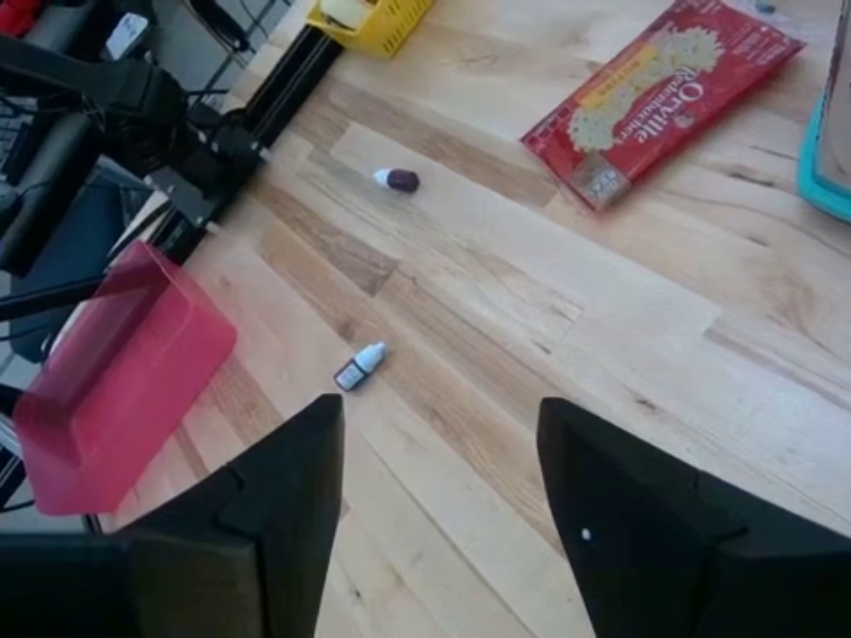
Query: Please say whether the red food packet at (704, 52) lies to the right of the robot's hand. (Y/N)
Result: Y
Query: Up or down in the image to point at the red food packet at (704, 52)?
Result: Up
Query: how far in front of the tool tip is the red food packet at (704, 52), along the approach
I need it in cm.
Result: 34.1 centimetres
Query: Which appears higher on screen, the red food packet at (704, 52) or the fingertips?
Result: The red food packet at (704, 52)
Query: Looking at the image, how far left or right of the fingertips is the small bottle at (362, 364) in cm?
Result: Left by 3.3 centimetres
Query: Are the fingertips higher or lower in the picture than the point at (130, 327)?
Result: Lower
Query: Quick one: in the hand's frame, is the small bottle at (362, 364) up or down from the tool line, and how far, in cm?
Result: Down by 13.7 centimetres
